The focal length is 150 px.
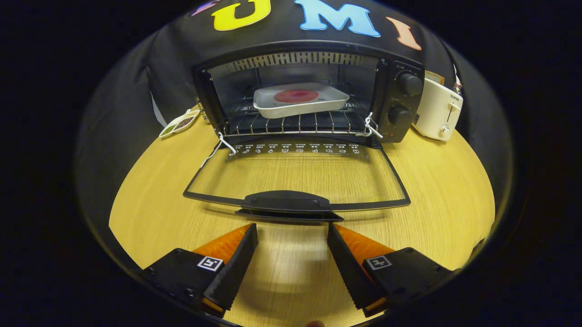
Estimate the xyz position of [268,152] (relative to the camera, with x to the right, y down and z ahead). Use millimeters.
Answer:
(-41, -24, 223)

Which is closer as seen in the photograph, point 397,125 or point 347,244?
point 347,244

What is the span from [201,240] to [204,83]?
23.4 cm

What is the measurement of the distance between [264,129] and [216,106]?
0.290 feet

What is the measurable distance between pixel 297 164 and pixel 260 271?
0.521 ft

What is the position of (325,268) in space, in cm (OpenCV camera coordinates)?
(2.8, 10.9, 10.0)

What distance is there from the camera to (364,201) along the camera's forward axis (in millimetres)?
146

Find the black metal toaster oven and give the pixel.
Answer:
(309,90)

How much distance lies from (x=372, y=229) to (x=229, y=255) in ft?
0.437

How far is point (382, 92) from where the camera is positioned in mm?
146

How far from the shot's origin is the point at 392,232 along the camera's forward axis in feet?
0.369

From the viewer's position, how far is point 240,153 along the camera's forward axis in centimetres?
22.5

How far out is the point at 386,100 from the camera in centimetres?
15.0

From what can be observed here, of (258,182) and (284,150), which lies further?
(284,150)

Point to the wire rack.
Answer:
(296, 122)

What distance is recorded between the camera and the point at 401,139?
0.660ft

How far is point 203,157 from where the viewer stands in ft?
0.767

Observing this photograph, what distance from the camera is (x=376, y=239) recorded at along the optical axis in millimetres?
111

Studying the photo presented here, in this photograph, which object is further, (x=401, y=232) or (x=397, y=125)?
(x=397, y=125)
